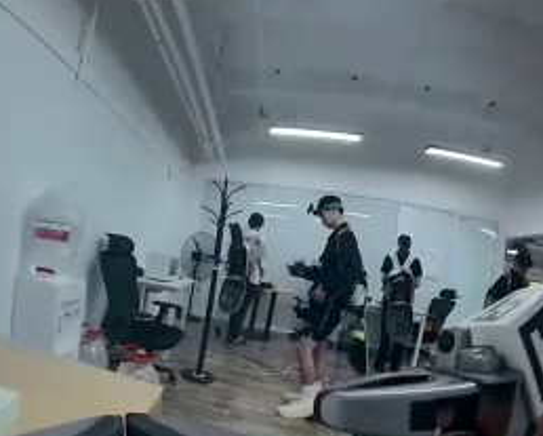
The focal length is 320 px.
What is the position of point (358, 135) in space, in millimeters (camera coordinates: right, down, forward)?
(1240, -1121, 4757)

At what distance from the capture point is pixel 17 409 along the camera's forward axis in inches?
13.81

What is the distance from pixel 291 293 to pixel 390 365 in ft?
5.384

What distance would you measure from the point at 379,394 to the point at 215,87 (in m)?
4.343

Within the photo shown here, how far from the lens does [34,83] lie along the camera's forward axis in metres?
1.309

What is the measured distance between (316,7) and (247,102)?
2.261 metres

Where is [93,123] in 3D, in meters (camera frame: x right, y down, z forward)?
(-1.218, -0.736, 2.024)

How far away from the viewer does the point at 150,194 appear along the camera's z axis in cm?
345.2

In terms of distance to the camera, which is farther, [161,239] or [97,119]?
[161,239]

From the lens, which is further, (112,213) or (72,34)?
(112,213)

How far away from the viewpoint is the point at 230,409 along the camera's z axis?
7.219ft

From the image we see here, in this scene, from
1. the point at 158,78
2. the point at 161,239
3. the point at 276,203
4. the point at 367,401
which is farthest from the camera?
the point at 276,203

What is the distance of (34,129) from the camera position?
4.404 ft

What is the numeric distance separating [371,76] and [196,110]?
2607 mm

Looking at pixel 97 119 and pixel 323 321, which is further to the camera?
pixel 323 321

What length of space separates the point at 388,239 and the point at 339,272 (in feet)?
10.212

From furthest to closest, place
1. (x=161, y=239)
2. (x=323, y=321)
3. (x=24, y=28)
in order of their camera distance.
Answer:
(x=161, y=239), (x=323, y=321), (x=24, y=28)

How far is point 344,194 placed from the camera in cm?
538.7

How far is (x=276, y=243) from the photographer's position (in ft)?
16.828

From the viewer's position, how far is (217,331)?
437.9 cm

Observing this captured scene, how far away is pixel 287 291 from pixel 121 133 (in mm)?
3296

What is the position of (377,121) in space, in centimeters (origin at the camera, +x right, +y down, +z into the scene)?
(178.2, -154.9, 556.3)

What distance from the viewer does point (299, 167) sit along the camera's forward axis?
17.758 ft
